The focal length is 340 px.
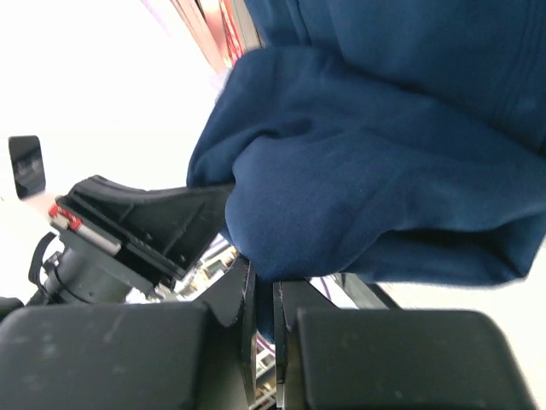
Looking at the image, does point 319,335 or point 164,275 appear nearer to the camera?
point 319,335

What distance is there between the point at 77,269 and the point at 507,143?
0.273 metres

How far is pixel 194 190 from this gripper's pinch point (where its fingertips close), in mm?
127

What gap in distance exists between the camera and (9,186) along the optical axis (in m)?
0.213

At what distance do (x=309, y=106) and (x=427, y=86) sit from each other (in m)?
0.074

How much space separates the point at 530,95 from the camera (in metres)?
0.133

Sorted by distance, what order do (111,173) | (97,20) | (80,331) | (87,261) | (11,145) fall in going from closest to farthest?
1. (80,331)
2. (11,145)
3. (87,261)
4. (97,20)
5. (111,173)

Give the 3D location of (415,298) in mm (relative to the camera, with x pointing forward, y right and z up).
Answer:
(358, 152, -101)

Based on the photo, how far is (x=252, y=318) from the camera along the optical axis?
0.313ft

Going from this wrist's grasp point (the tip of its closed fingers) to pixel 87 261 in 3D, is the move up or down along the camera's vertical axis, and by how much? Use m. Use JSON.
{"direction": "down", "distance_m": 0.023}

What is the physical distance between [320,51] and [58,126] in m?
0.519

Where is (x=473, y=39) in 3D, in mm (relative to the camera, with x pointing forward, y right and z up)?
(136, 82, 68)

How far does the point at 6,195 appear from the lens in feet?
0.701

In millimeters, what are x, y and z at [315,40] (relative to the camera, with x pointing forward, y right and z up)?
(236, 29, 116)

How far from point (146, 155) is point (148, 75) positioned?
0.165 metres

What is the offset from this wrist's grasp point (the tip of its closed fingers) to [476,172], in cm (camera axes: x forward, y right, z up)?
(0.2, 9.5, 3.2)

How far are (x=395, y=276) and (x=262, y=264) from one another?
9.3cm

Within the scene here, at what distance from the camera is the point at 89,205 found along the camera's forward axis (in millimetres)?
227

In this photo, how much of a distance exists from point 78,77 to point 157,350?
620 millimetres

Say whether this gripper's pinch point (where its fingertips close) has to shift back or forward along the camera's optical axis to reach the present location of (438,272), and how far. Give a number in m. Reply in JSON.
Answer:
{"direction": "forward", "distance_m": 0.028}

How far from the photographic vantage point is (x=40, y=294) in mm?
242

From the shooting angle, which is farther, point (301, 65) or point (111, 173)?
point (111, 173)

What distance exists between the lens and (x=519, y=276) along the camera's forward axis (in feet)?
0.571

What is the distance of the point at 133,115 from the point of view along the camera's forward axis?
24.09 inches

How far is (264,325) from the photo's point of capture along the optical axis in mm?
111

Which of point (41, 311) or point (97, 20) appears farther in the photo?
point (97, 20)

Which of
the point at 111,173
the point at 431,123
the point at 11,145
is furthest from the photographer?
the point at 111,173
